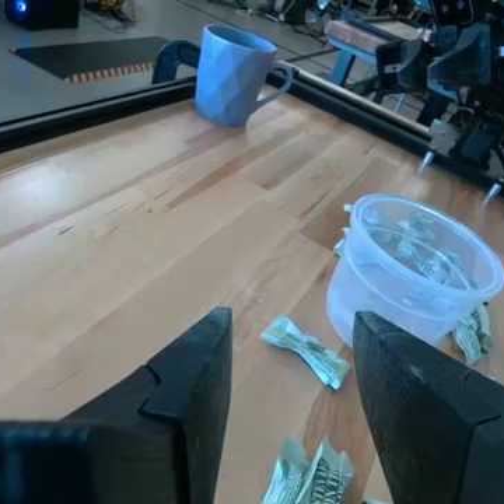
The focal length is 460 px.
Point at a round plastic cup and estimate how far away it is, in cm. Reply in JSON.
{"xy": [405, 279], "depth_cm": 27.6}
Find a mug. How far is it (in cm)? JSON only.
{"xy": [237, 62], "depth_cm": 51.7}
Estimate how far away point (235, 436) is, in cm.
24.3
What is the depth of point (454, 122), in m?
0.72
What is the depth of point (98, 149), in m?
0.44
